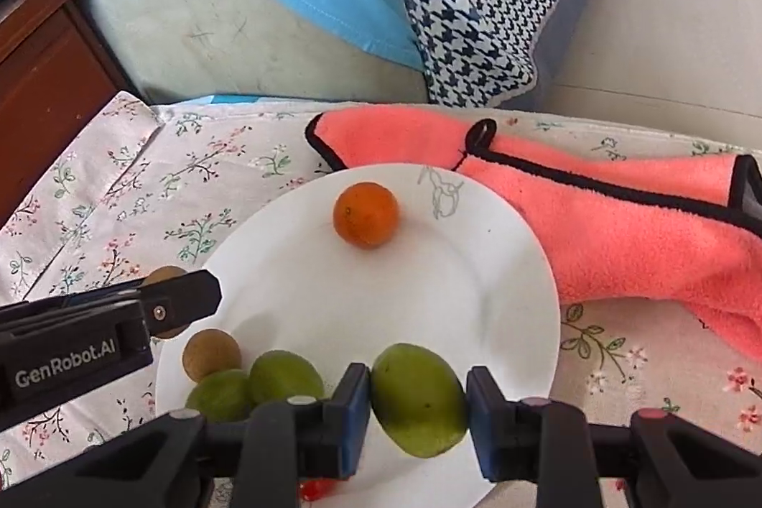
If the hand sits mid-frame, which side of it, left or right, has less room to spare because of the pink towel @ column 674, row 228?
right
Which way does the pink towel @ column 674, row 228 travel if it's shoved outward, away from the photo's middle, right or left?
right
